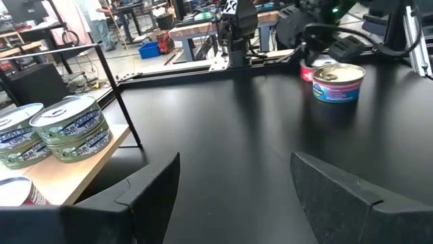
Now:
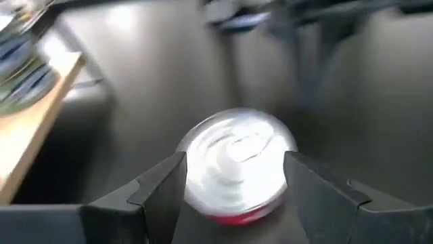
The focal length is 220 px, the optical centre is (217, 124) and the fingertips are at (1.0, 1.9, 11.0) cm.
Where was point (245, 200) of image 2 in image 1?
out of view
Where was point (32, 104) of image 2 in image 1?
[88, 157]
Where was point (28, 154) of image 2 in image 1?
[77, 193]
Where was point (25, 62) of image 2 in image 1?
[93, 128]
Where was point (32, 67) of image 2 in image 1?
[96, 132]
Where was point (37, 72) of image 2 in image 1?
[98, 135]
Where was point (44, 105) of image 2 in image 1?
[95, 159]
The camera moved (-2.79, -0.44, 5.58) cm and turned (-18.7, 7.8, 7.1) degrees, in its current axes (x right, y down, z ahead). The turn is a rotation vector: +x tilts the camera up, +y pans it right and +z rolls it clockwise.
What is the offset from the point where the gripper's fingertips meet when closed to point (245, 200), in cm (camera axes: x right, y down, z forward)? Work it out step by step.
In image 1: out of view, so can't triangulate
Depth ≈ 16.0 cm
Right of the camera = (x − centre x) × depth ÷ focal length = (245 − 217) × 16.0 ÷ 220 = 2.0 cm
Down from the camera = (y − centre y) × depth ÷ focal length = (200 − 124) × 16.0 ÷ 220 = 5.5 cm
From the fingertips = (right, down, depth) − fingertips = (2.0, 5.5, 16.0) − (1.0, 1.9, 11.0) = (1.0, 3.6, 5.0) cm
Between the fingers? no
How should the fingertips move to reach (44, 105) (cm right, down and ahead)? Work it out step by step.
In image 1: (95, 159)
Lens distortion: small, but the point shifts too little to triangulate reliably
Depth ≈ 22.8 cm
Right of the camera ≈ -18.2 cm
Down from the camera ≈ -2.0 cm
From the fingertips = (right, down, depth) − fingertips = (-18.2, -2.0, 22.8) − (1.0, 1.9, 11.0) = (-19.2, -3.9, 11.8) cm
Between the fingers? no
